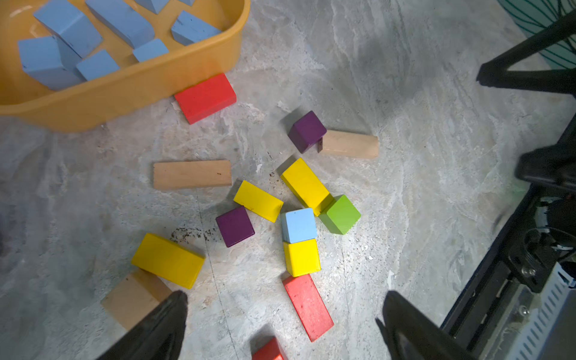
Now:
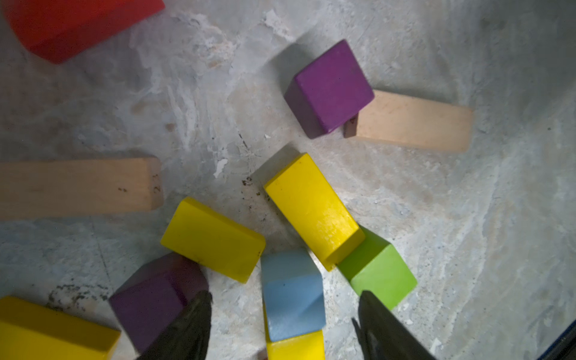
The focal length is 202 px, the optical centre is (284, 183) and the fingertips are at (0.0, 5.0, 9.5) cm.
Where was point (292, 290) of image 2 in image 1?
[298, 215]
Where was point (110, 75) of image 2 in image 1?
[211, 128]
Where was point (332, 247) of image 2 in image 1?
[317, 202]
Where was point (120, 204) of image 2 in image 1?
[217, 180]
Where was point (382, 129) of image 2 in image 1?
[334, 146]
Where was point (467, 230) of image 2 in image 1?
[393, 201]
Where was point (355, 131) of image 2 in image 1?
[322, 148]
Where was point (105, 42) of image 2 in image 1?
[210, 115]
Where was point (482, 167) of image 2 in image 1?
[393, 166]
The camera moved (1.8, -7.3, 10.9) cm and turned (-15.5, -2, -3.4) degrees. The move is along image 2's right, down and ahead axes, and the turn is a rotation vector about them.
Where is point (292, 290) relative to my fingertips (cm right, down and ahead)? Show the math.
Match in image 1: (298, 215)
Lens distortion: small
With the camera's turn undone = (298, 215) rotated by (15.5, 2, 3.4) degrees = (305, 161)
Shift in y = 161 - 290 = -129 px
Pixels from centre = 161 - 183 = -22 px
Depth = (focal length * move down - pixels from centre * move ahead) / shift = (202 * (-7.3) - (-22) * 10.9) / (-129) = (-1474.6 - (-239.8)) / (-129) = -1234.8 / (-129) = 9.6 cm
Right of the camera ~ 0.4 cm
Down from the camera ~ 4.7 cm
From the fingertips = (right, down, depth) - fingertips = (0.4, 4.7, 9.6) - (0.0, 5.0, 9.5) = (0.4, -0.3, 0.1) cm
Is that point where the fingertips would close? yes
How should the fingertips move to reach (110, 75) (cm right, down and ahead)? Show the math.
Match in image 1: (211, 128)
Lens distortion: small
With the camera's turn undone = (211, 128) rotated by (15.5, 2, 3.4) degrees = (216, 59)
Shift in x = 216 - 110 = 106 px
Pixels from centre = 216 - 284 = -68 px
Depth = (focal length * move right - pixels from centre * move ahead) / shift = (202 * 1.8 - (-68) * 10.9) / 106 = (363.6 - (-741.2)) / 106 = 1104.8 / 106 = 10.4 cm
Right of the camera ~ -9.0 cm
Down from the camera ~ -5.2 cm
From the fingertips = (right, down, depth) - fingertips = (-9.0, -5.2, 10.4) - (0.0, 5.0, 9.5) = (-9.0, -10.2, 0.9) cm
Is that point where the fingertips would close? no
